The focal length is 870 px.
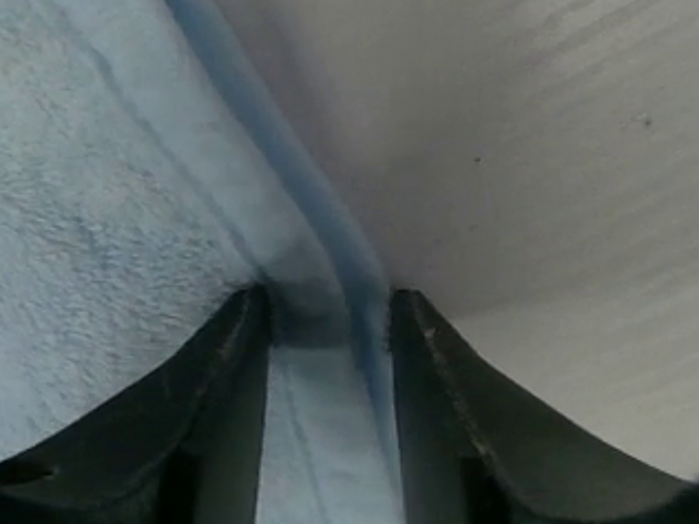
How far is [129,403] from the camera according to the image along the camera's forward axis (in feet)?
0.31

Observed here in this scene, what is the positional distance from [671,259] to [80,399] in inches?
4.33

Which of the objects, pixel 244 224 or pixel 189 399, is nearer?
pixel 189 399

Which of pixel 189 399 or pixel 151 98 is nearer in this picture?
pixel 189 399

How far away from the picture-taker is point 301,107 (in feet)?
0.43

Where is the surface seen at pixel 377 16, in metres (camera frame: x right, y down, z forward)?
(0.004, -0.035, 0.123)

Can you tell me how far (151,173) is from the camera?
13.9 centimetres

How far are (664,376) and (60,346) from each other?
0.360 feet

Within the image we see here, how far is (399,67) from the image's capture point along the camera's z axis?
0.13m

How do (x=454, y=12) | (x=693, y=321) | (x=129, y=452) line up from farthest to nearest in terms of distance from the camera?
(x=693, y=321), (x=454, y=12), (x=129, y=452)

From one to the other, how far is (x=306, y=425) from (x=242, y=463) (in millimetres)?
59

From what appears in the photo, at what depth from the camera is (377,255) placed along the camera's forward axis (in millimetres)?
146

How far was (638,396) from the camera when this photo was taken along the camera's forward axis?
161mm

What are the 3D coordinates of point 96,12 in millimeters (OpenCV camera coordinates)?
(-37, -37, 124)

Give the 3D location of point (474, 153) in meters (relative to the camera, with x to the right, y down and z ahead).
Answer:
(0.019, -0.017, 0.135)

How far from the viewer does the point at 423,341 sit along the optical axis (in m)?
0.12

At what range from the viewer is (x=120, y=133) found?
135mm

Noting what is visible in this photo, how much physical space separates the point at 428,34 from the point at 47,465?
0.08 metres

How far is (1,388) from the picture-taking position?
0.547ft

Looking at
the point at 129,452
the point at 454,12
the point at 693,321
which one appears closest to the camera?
the point at 129,452

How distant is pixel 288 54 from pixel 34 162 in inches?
1.81

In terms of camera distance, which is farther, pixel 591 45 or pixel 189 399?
pixel 591 45

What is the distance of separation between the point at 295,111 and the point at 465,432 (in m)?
0.06
